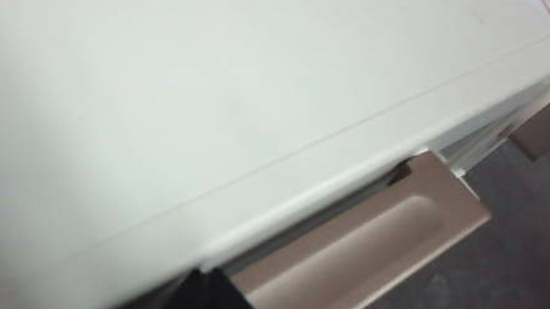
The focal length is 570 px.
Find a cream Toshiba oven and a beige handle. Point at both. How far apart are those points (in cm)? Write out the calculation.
Cream Toshiba oven: pixel (173, 34), depth ≈ 15.5 cm
Beige handle: pixel (361, 254), depth ≈ 14.7 cm
Difference in the image plane ≈ 7.6 cm
Depth difference = 15.5 − 14.7 = 0.8 cm
Distance = √(difference in the image plane² + depth difference²) = √(7.6² + 0.8²) = 7.6 cm
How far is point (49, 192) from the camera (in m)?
0.12
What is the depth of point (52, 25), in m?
0.15
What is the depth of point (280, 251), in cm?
14.1
